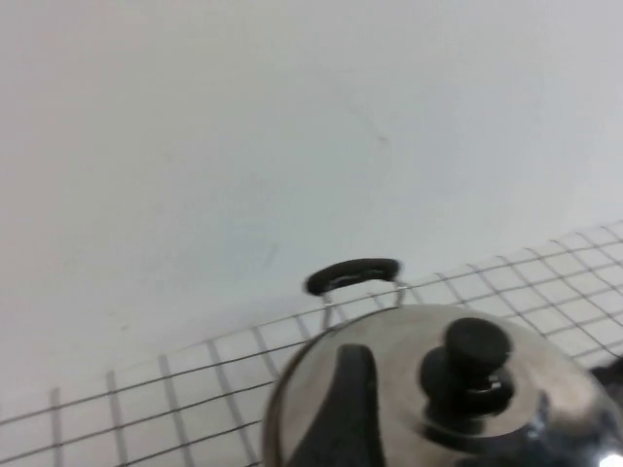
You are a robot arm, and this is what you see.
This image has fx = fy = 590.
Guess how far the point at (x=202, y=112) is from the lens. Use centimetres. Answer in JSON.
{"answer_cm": 47.7}
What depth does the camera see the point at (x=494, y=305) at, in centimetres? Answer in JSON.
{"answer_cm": 67.8}
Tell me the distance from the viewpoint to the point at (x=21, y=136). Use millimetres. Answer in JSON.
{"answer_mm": 422}
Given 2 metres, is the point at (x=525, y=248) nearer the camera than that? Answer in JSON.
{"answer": true}
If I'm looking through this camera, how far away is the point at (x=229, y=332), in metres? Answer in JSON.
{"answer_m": 0.616}
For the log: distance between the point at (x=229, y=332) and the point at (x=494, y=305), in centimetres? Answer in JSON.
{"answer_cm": 30.3}
